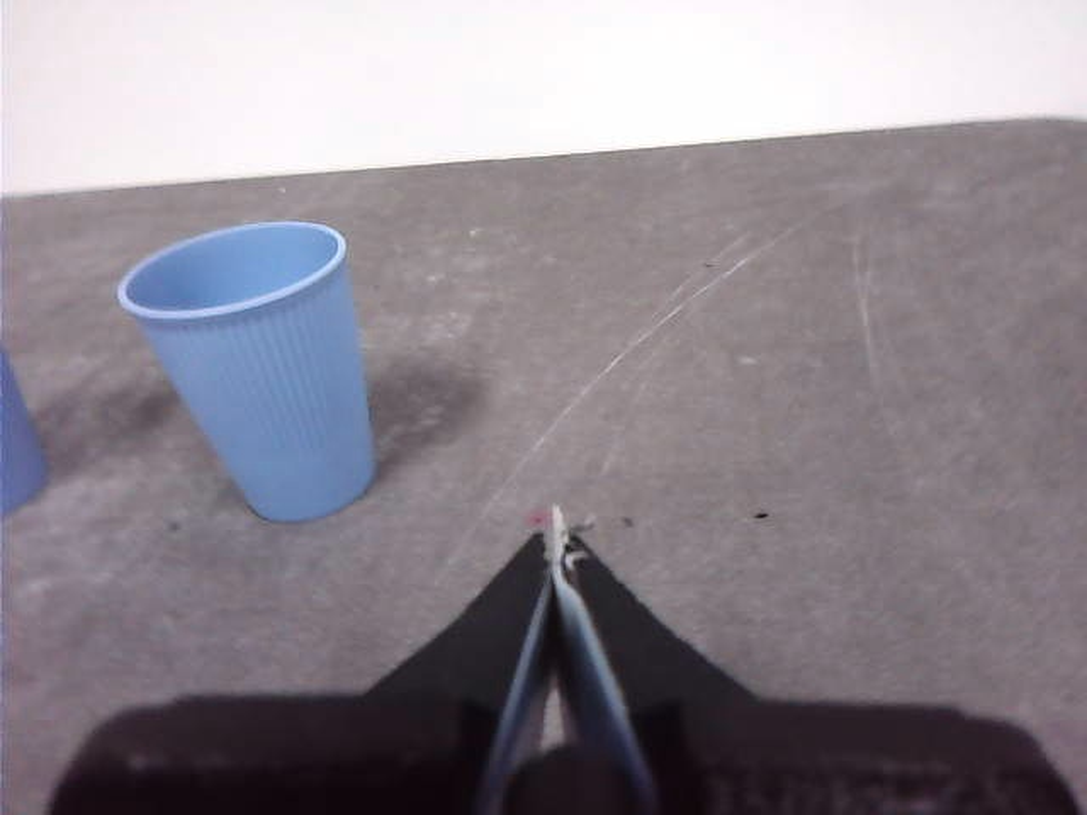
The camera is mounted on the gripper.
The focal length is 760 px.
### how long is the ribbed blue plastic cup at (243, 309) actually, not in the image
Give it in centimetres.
Roughly 12cm at its longest.

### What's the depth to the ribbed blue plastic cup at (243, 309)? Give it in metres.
Depth: 0.26m.

